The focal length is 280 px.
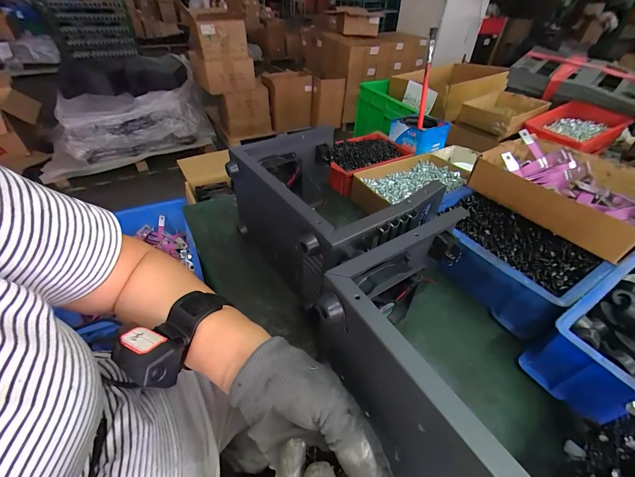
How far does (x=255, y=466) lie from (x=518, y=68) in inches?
46.36

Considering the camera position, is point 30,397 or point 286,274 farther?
point 286,274

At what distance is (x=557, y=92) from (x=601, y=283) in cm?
67.2

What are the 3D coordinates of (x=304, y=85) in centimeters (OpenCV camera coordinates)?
(-11.6, -138.8, 256.3)

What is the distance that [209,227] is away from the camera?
482 mm

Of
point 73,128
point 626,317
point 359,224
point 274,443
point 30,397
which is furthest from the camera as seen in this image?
point 73,128

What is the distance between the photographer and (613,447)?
0.22 m

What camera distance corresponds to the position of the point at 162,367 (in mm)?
217

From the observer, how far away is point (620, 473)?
224 millimetres

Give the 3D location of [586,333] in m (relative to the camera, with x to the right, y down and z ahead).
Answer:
(0.268, 0.095, 0.282)

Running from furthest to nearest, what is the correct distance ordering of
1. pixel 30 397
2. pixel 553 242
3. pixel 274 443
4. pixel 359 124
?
pixel 359 124, pixel 553 242, pixel 274 443, pixel 30 397

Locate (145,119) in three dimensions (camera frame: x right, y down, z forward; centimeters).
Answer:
(-129.5, -88.9, 212.6)

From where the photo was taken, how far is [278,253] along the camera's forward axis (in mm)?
382

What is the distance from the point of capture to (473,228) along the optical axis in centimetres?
43.5

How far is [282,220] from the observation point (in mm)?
326

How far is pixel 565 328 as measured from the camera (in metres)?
0.28

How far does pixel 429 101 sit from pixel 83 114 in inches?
89.21

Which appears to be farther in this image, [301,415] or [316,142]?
[316,142]

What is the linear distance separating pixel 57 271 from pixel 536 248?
0.54 metres

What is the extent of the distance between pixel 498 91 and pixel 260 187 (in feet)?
2.75

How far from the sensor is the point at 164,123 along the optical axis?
218.5 cm

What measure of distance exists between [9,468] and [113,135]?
8.185ft
